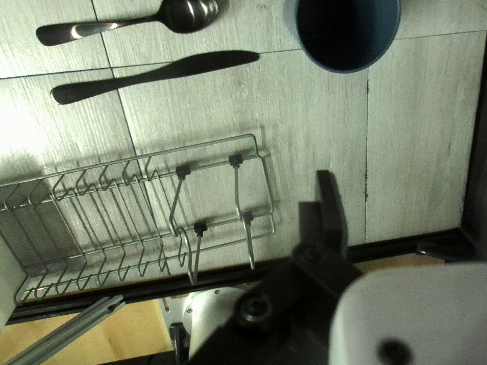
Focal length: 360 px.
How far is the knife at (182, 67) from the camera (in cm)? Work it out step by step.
Real span ≈ 23.4 cm
Edge pixels: (53, 96), (253, 52)
Span in the image = √((253 − 53)² + (96 − 52)²) = 205 px
Depth = focal length × real span ÷ span in the image = 360 × 23.4 ÷ 205 = 41.1 cm
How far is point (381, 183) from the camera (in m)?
0.54
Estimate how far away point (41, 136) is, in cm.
43.2
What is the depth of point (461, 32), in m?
0.46
